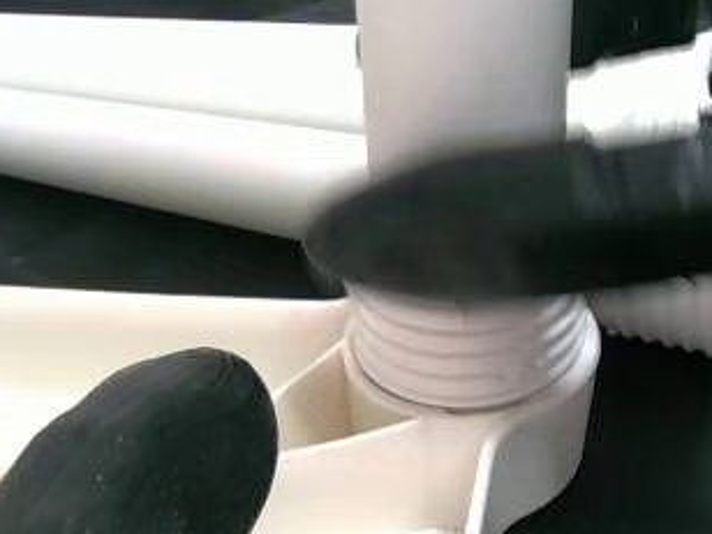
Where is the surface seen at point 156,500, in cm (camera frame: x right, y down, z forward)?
(-1.5, 1.8, 7.4)

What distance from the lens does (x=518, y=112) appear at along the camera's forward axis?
0.514 feet

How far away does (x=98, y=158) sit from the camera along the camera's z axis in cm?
30.0

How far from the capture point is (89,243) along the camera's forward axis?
0.30 metres

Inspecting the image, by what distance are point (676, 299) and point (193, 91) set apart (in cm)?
18.4

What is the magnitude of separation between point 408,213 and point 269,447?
6.4 centimetres

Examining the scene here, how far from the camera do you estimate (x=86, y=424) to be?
0.08m

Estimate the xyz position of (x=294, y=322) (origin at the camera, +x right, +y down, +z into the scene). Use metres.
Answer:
(-0.013, 0.013, 0.216)

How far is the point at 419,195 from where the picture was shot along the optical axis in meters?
0.15

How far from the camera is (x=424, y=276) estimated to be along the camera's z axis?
0.525 feet

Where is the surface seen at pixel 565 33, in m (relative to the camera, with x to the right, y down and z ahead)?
(0.035, -0.039, 0.157)

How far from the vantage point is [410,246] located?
157mm

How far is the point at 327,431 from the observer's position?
0.20 m

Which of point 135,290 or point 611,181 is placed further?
point 135,290

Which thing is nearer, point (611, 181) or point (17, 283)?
point (611, 181)

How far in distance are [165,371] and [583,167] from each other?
3.26 inches

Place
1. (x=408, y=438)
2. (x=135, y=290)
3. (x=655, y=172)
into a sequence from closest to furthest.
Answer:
1. (x=655, y=172)
2. (x=408, y=438)
3. (x=135, y=290)

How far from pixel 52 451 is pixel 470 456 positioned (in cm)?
11.5

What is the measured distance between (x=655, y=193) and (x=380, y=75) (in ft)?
0.17

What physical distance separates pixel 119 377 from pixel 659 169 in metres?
0.09

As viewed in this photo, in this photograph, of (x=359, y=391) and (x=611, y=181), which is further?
(x=359, y=391)

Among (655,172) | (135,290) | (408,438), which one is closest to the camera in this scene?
(655,172)

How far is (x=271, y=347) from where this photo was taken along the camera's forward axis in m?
0.22
